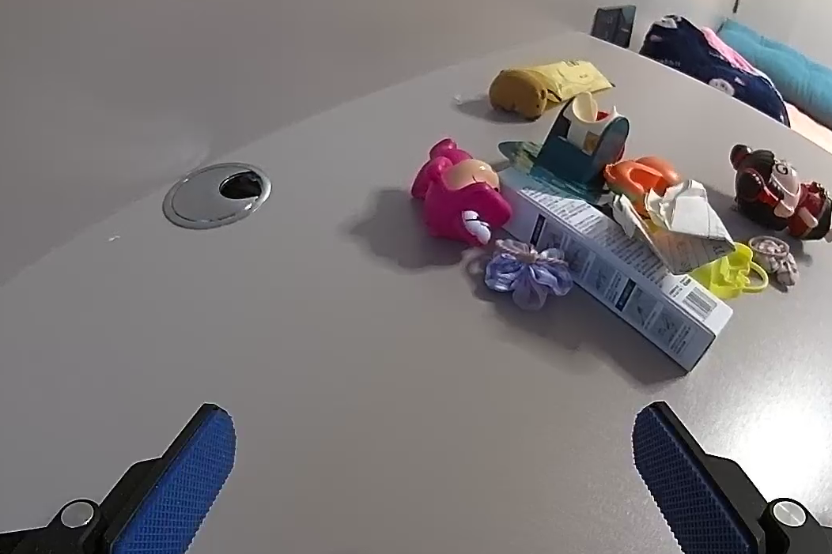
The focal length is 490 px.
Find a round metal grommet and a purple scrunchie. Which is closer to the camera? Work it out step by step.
Round metal grommet: pixel (217, 193), depth ~ 26.5 cm
Purple scrunchie: pixel (526, 274), depth ~ 22.3 cm
Depths: 22.3 < 26.5
Closer to the camera: purple scrunchie
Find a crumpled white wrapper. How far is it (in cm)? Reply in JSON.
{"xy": [680, 216], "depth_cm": 20.4}
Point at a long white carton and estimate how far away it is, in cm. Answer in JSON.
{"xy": [616, 263], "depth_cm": 21.9}
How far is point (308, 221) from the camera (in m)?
0.255
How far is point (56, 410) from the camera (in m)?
0.157
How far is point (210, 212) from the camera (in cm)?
25.3
